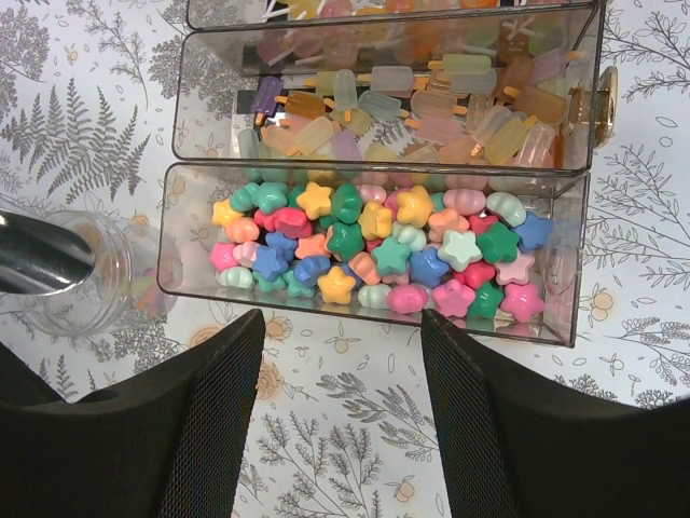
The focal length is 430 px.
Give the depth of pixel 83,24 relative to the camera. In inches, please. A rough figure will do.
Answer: ~14 inches.
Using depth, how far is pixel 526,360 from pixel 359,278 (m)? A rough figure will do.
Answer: ~0.11 metres.
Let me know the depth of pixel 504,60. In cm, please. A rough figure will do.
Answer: ~25 centimetres.
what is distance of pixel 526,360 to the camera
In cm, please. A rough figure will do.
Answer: ~25 centimetres.
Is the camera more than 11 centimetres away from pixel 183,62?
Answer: Yes.
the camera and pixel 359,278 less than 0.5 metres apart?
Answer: Yes.
